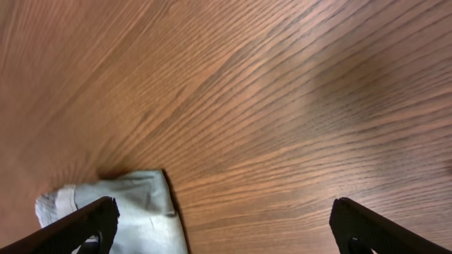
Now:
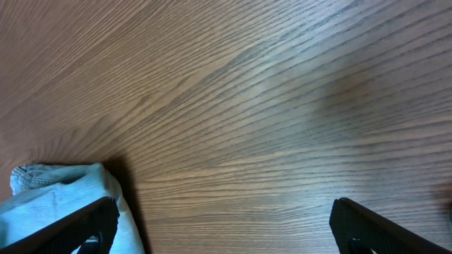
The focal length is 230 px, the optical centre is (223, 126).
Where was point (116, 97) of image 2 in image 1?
[121, 117]
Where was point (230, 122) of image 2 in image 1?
[232, 125]
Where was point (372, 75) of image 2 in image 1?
[364, 57]
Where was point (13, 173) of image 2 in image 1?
[37, 202]
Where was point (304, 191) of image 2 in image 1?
[315, 184]
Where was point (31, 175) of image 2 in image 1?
[53, 201]
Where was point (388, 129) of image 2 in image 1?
[391, 109]
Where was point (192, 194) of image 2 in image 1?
[206, 201]
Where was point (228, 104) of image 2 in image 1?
[227, 108]
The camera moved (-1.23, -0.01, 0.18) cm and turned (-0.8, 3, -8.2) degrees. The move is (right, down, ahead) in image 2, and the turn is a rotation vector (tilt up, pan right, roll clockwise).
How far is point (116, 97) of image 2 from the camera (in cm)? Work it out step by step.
Same point in image 1: (121, 117)
Lens distortion: small
With the camera's turn undone = (121, 117) rotated by (0.8, -3, 8.2) degrees = (109, 98)
Parallax in x = 109 - 116 = -7 px, too small to triangulate
Depth by eye ≈ 34.0 cm
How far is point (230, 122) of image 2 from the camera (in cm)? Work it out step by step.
Same point in image 1: (232, 125)
Lens distortion: small
With the camera's turn undone = (232, 125) rotated by (0.8, -3, 8.2) degrees = (220, 122)
Parallax in x = 220 - 230 = -10 px
Pixels from centre = 220 - 223 = -3 px
Depth = (focal length * move right - pixels from centre * move ahead) / parallax = (230 * (-1.23) - (-3) * 0.18) / (-10) = (-282.9 - (-0.54)) / (-10) = -282.36 / (-10) = 28.2 cm
